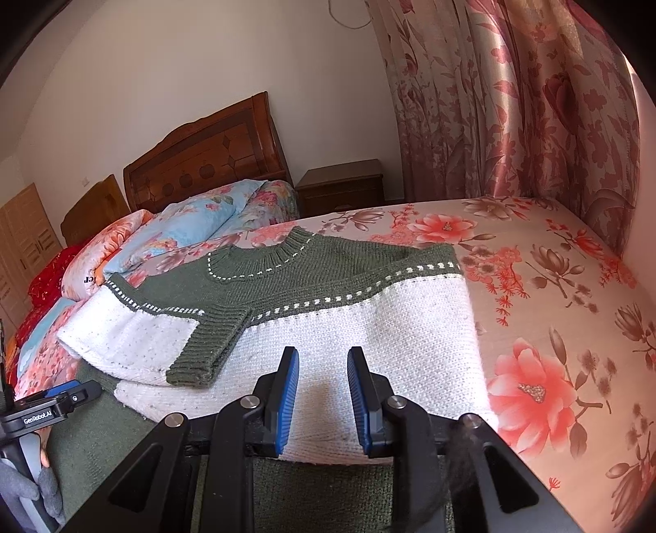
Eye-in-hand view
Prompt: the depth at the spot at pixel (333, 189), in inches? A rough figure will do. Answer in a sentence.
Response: The estimated depth of the spot at pixel (333, 189) from the camera is 50 inches.

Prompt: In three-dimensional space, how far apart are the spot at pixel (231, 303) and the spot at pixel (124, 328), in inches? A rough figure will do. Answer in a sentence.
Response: distance from the spot at pixel (231, 303) to the spot at pixel (124, 328) is roughly 6 inches

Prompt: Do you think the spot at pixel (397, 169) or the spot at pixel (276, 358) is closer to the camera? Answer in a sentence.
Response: Comparing the spot at pixel (397, 169) and the spot at pixel (276, 358), the smaller distance from the camera belongs to the spot at pixel (276, 358).

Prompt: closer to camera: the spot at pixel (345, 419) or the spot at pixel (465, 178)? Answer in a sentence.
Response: Comparing the spot at pixel (345, 419) with the spot at pixel (465, 178), the nearer to the camera is the spot at pixel (345, 419).

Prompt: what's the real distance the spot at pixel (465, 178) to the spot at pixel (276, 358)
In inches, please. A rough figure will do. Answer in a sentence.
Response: The spot at pixel (276, 358) lies at a distance from the spot at pixel (465, 178) of about 22 inches.

